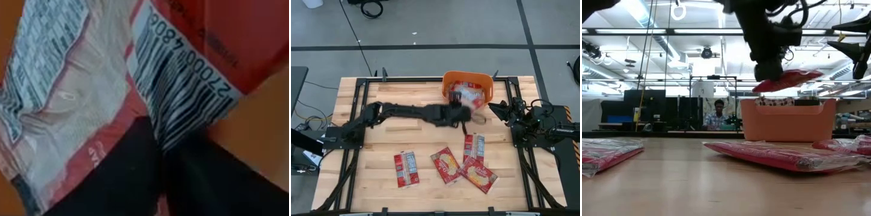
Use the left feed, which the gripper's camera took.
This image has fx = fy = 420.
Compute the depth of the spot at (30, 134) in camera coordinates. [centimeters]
around 17.3 cm
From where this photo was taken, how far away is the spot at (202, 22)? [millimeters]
around 92 mm
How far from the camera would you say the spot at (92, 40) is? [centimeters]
around 14.0 cm
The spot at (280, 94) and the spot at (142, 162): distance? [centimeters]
around 20.4 cm
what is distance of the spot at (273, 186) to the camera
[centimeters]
around 6.9 cm
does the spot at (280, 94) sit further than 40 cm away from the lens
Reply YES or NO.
NO
